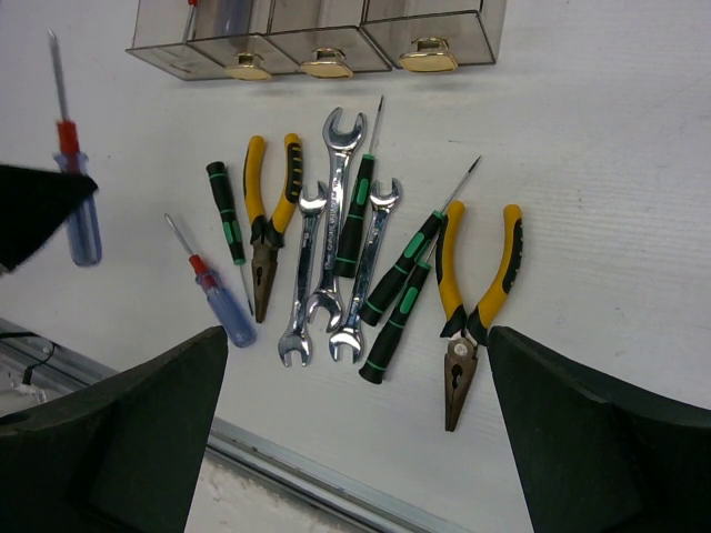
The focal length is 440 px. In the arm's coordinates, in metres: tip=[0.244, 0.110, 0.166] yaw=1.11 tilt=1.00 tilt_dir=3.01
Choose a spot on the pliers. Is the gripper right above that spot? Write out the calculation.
Pliers: pixel (468, 332)
Going straight down, the gripper lands at: (469, 320)
Gap right in the picture: about -0.001 m
Gap up in the picture: about -0.008 m
Picture right, in the arm's axes = (cos(yaw), sin(yaw)) = (cos(1.11), sin(1.11)) = (0.445, 0.896)
Picture up, in the arm's axes = (-sin(yaw), cos(yaw)) = (-0.896, 0.445)
Move = gap right * picture right + gap up * picture up = -0.001 * (0.445, 0.896) + (-0.008) * (-0.896, 0.445) = (0.007, -0.004) m
Goal = tip + move = (0.244, 0.110) + (0.007, -0.004) = (0.251, 0.106) m
Distance to move = sqrt(0.007^2 + (-0.004)^2) = 0.008 m
Lined up (within 0.02 m)? 0.008 < 0.02, so yes
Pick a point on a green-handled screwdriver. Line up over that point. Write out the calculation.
Green-handled screwdriver: pixel (220, 185)
Going straight down, the gripper lands at: (469, 320)
Gap right in the picture: about -0.222 m
Gap up in the picture: about 0.122 m
Picture right, in the arm's axes = (cos(yaw), sin(yaw)) = (cos(1.11), sin(1.11)) = (0.445, 0.896)
Picture up, in the arm's axes = (-sin(yaw), cos(yaw)) = (-0.896, 0.445)
Move = gap right * picture right + gap up * picture up = -0.222 * (0.445, 0.896) + 0.122 * (-0.896, 0.445) = (-0.208, -0.145) m
Goal = tip + move = (0.244, 0.110) + (-0.208, -0.145) = (0.036, -0.035) m
Distance to move = sqrt((-0.208)^2 + (-0.145)^2) = 0.254 m
Lined up to begin with (within 0.02 m)? 0.254 >= 0.02, so no
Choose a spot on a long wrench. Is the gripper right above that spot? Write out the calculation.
Long wrench: pixel (341, 144)
Going straight down, the gripper lands at: (469, 320)
Gap right in the picture: about -0.101 m
Gap up in the picture: about 0.142 m
Picture right, in the arm's axes = (cos(yaw), sin(yaw)) = (cos(1.11), sin(1.11)) = (0.445, 0.896)
Picture up, in the arm's axes = (-sin(yaw), cos(yaw)) = (-0.896, 0.445)
Move = gap right * picture right + gap up * picture up = -0.101 * (0.445, 0.896) + 0.142 * (-0.896, 0.445) = (-0.172, -0.027) m
Goal = tip + move = (0.244, 0.110) + (-0.172, -0.027) = (0.072, 0.083) m
Distance to move = sqrt((-0.172)^2 + (-0.027)^2) = 0.174 m
Lined up (within 0.02 m)? 0.174 >= 0.02, so no
